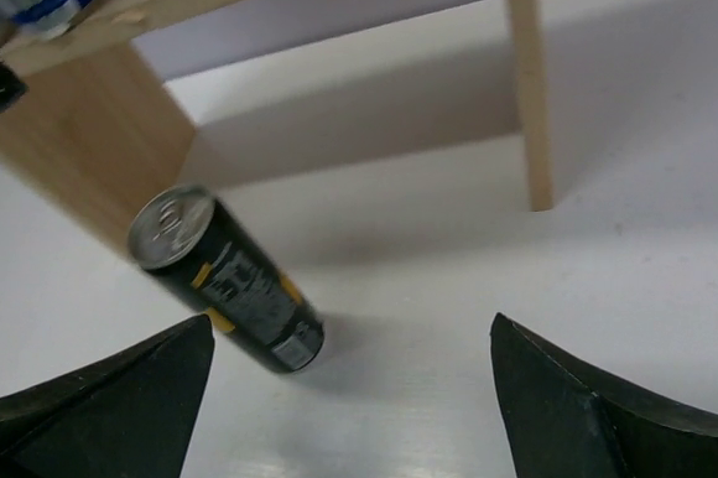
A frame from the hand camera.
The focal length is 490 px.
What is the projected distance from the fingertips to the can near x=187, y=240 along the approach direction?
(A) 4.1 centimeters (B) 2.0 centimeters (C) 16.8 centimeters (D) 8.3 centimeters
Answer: (D)
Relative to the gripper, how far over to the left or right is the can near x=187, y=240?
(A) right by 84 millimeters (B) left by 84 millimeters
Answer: (B)
